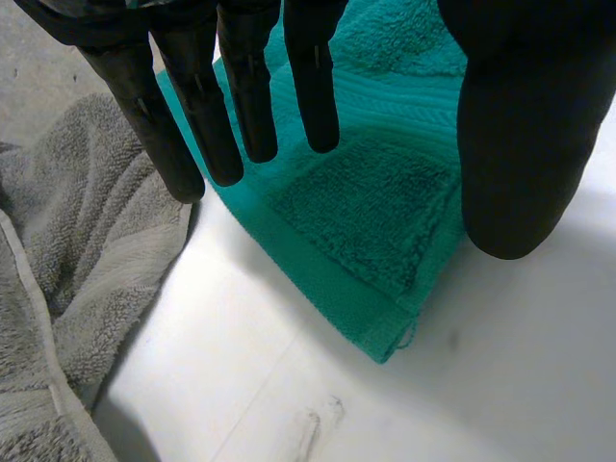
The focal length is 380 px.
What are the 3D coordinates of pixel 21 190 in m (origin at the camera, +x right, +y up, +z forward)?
(-0.206, 0.032, 0.268)

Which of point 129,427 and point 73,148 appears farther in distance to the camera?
point 73,148

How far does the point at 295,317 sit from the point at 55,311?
188 mm

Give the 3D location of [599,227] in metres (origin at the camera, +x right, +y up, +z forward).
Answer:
(0.074, 0.002, 0.096)

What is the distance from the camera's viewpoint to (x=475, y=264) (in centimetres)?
10.9

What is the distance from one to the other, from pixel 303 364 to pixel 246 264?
6.7 centimetres

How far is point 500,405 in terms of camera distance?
88 millimetres

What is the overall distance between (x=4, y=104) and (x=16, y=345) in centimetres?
43.8

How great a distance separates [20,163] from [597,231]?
0.348 metres

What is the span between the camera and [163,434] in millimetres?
158

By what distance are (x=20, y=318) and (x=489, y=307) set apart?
252 mm

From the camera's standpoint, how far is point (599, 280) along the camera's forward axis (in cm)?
9.0

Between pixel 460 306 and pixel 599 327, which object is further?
pixel 460 306

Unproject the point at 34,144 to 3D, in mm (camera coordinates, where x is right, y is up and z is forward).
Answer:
(-203, 66, 276)

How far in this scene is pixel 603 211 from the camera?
0.319 ft

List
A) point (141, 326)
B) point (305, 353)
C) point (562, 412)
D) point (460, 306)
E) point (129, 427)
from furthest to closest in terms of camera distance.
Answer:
point (141, 326) > point (129, 427) > point (305, 353) > point (460, 306) > point (562, 412)

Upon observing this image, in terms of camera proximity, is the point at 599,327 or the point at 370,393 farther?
the point at 370,393

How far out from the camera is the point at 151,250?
0.224 metres

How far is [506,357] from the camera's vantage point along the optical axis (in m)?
0.094

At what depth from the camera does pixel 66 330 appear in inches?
8.71

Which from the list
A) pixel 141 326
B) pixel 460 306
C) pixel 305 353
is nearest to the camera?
pixel 460 306

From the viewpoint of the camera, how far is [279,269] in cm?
16.5

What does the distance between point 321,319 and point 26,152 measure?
0.923 feet
